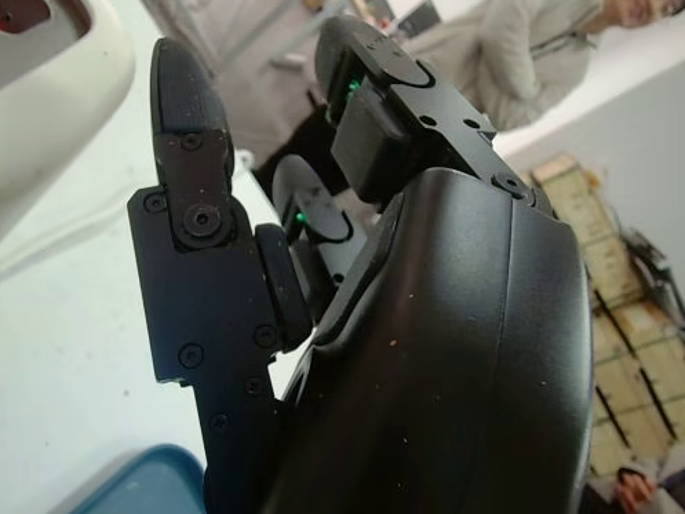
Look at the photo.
Query: Would you say the point at [133, 440] is behind the point at [222, 398], depth-wise, from the camera's view?
Result: Yes.
Query: Would you say the point at [662, 106] is behind the point at [212, 336], depth-wise, from the camera's view?
Result: Yes.
Query: Would you say the point at [156, 211] is behind the point at [638, 171], depth-wise, from the camera's view?
Result: No.
Query: Is the separation between the point at [233, 343] and the camera under 20 centimeters?
Result: Yes.
Query: Compute the norm of the vector from the point at [222, 398] to the point at [638, 171]. Round it.
Result: From the point at [222, 398] to the point at [638, 171] it is 323 centimeters.
Query: How long would a straight line from the point at [233, 343] to the point at [156, 211] be? Round it.
Result: distance from the point at [233, 343] to the point at [156, 211] is roughly 3 centimeters
Query: Say how far the point at [133, 440] is from the point at [212, 336]. Round it.
Result: Straight-line distance, the point at [133, 440] to the point at [212, 336]: 21 centimeters.
